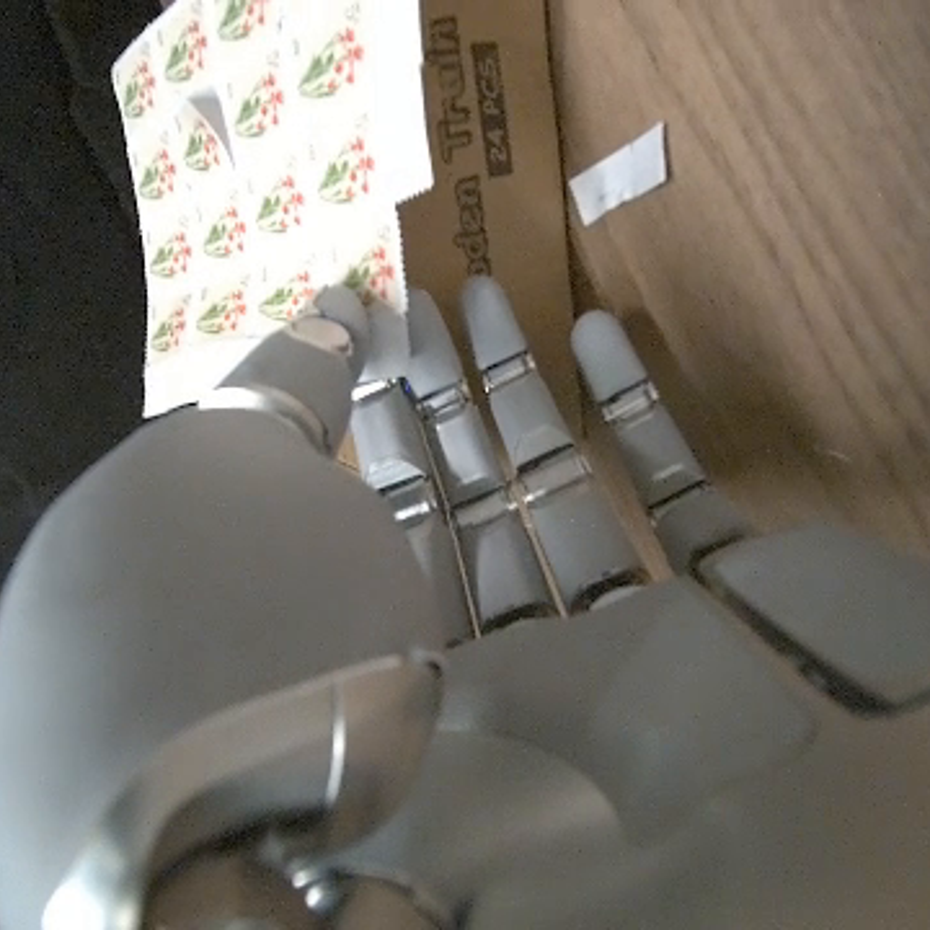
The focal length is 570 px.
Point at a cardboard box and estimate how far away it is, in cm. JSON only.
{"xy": [515, 117], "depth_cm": 16.7}
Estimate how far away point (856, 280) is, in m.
0.12
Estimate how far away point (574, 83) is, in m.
0.16
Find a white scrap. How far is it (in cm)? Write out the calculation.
Location: (616, 176)
Opposite edges: (575, 208), (668, 148)
Apparent size = sqrt((668 - 575)^2 + (208 - 148)^2) = 111 px
Physical size ≈ 3.1 cm
Distance from the camera = focal length * physical size / apparent size = 570 * 3.1 / 111 = 15.9 cm
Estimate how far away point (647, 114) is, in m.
0.15
